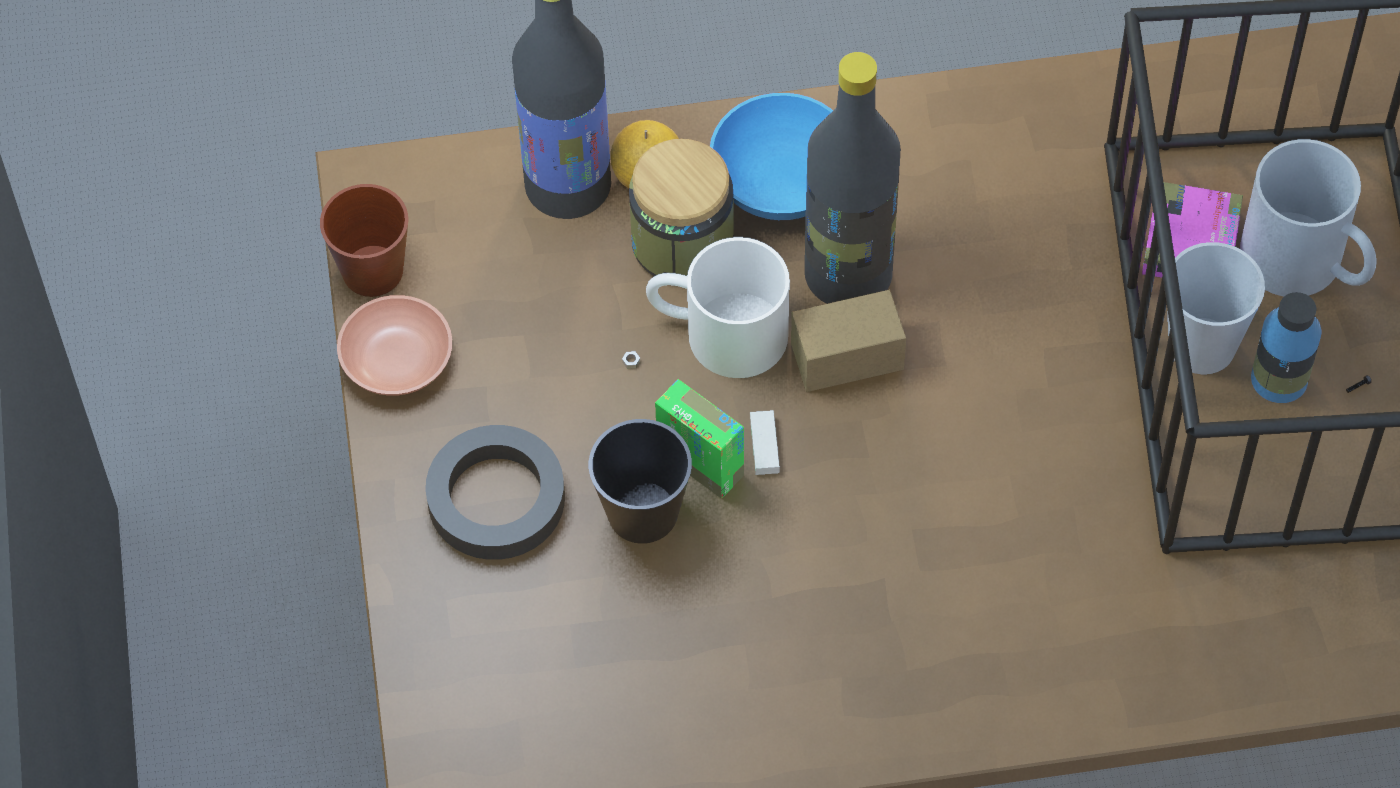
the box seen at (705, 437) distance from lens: 2.8 m
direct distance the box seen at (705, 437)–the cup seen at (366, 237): 0.4 m
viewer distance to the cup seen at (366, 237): 3.0 m
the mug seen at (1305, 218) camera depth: 3.0 m
